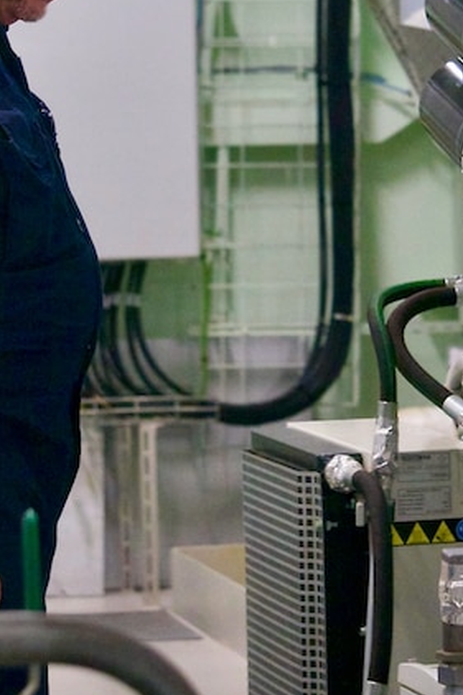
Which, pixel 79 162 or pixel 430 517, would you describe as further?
pixel 79 162

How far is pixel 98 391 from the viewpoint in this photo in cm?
591

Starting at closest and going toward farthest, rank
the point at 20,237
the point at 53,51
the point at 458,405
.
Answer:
the point at 20,237 → the point at 458,405 → the point at 53,51

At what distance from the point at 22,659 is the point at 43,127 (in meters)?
1.54

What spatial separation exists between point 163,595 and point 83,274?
12.0 ft

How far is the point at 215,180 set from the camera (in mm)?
6051

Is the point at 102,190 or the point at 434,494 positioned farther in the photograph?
the point at 102,190

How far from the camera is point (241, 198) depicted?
6.07 meters

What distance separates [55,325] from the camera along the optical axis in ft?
7.42

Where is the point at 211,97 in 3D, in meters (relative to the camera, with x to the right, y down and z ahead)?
(-0.06, -0.81, 5.99)

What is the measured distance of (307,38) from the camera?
19.7ft

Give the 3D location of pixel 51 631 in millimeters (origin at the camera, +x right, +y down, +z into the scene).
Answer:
(-86, 136, 903)

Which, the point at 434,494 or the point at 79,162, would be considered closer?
the point at 434,494

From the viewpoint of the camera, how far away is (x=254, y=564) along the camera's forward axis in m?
3.59

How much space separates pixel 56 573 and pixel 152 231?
1.13 m

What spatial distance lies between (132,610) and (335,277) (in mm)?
1251

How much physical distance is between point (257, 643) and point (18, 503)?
143 centimetres

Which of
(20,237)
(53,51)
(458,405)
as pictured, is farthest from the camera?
(53,51)

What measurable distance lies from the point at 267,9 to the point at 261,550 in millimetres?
2881

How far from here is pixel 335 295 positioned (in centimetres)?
600

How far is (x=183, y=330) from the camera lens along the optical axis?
19.9 feet

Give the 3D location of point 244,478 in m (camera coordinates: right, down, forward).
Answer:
(0.03, 0.26, 3.66)

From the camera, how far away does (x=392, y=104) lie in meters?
6.06
